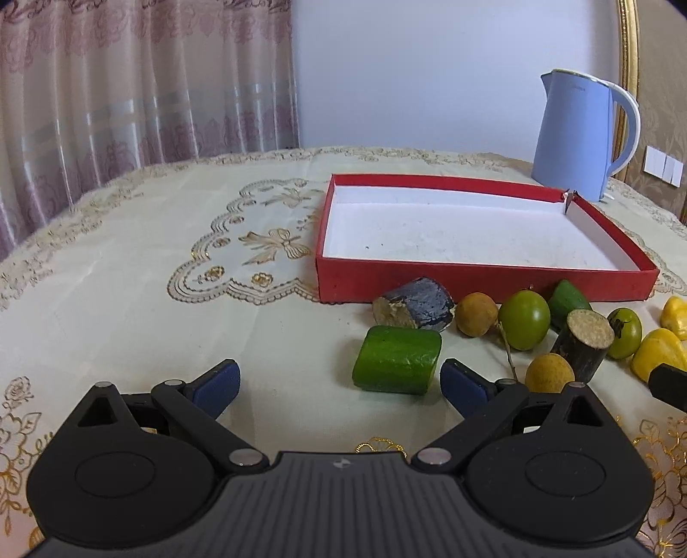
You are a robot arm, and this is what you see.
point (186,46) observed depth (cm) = 67.9
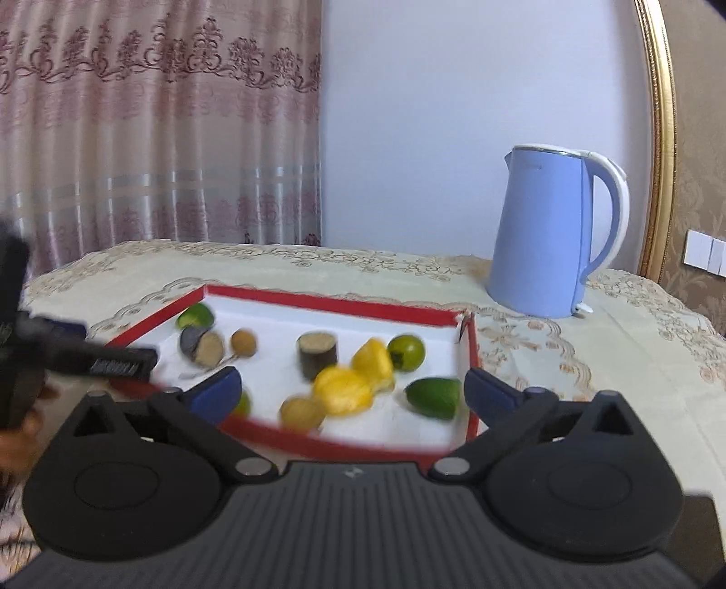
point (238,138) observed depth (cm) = 108.9
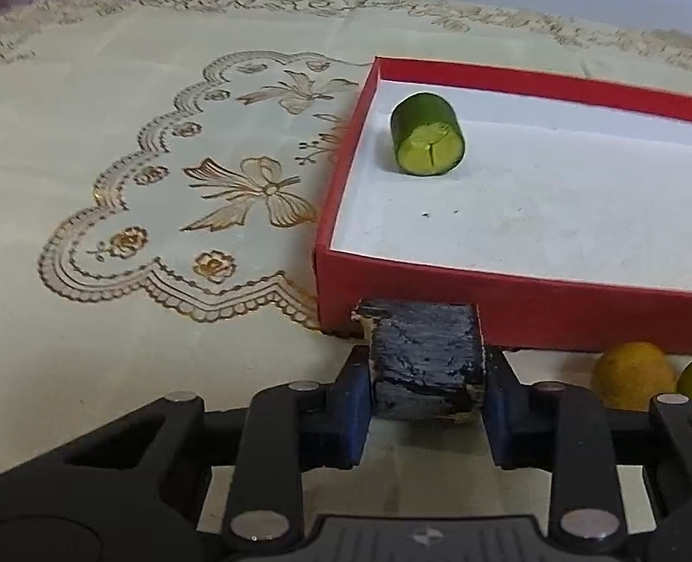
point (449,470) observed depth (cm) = 15.0
